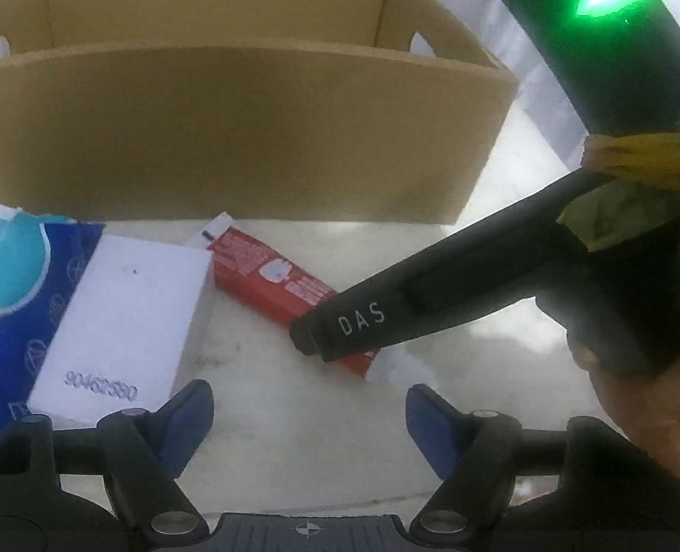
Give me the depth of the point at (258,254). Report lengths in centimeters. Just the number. 22
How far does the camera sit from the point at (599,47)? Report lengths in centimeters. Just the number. 8
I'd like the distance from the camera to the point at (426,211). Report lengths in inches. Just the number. 11
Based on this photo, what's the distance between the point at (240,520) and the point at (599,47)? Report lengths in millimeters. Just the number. 118
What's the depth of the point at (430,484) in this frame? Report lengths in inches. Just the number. 7
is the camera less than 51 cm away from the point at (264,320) Yes.
